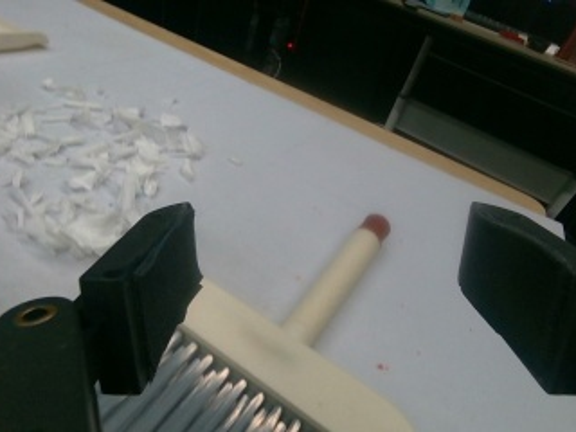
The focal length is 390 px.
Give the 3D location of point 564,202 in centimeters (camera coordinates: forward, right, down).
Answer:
(148.1, 107.2, -5.2)

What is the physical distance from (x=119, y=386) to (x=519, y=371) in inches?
10.10

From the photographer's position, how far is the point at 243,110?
17.14 inches

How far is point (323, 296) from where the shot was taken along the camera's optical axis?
24.7 centimetres

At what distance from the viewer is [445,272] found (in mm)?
302

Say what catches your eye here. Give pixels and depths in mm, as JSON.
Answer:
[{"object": "brush handle", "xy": [335, 278], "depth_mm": 262}]

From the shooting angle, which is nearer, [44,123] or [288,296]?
[288,296]

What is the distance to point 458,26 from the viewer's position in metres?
1.049

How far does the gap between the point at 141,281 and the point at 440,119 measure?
1.747 m

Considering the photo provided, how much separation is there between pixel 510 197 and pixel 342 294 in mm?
330

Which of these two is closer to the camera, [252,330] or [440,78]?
[252,330]

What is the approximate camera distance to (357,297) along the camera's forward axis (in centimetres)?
25.8

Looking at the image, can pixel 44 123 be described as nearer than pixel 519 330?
No

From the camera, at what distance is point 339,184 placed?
0.364 m

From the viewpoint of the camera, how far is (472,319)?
10.55 inches

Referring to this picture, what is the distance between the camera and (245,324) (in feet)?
0.681

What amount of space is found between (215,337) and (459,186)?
0.337m

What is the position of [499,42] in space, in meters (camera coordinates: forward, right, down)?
(1.015, 0.560, -0.460)
